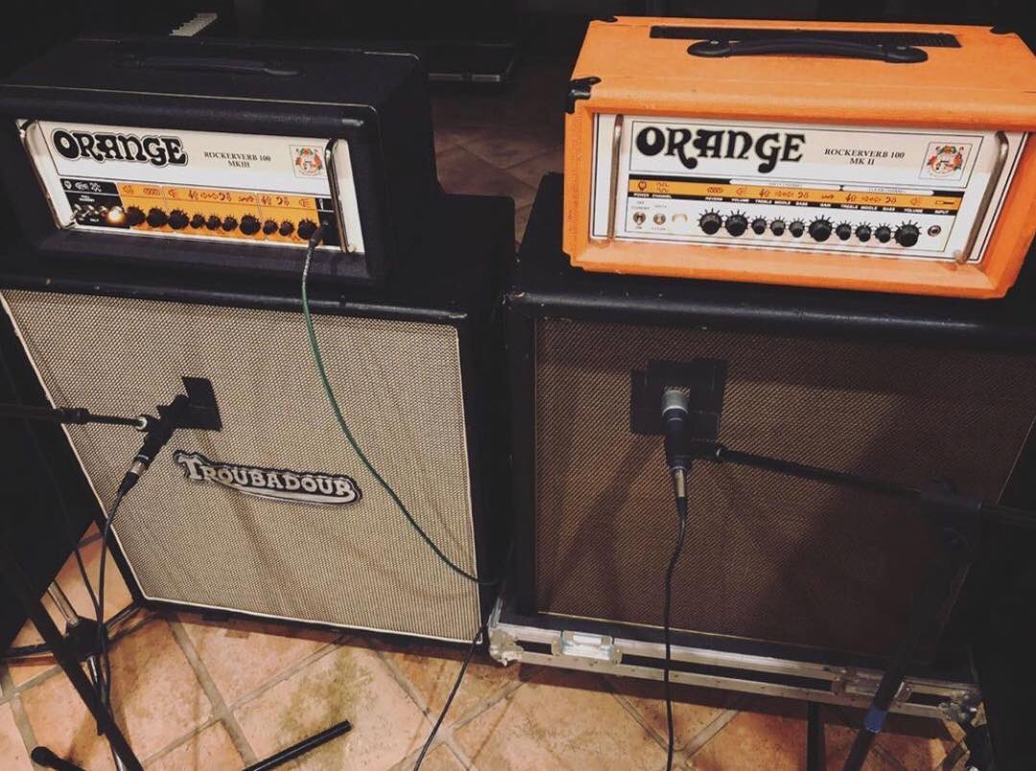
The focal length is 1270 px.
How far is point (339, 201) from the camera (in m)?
1.541
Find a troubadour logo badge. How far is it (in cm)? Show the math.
Location: (270, 480)
Edge pixels: (173, 458), (362, 496)
Apparent span = √((362 - 173)² + (496 - 458)²) = 193 px
Physical span ≈ 27.0 cm
Depth = focal length · physical span / apparent span = 1270 · 27.0 / 193 = 177.7 cm
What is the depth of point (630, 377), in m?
1.588
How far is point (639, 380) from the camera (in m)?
1.586
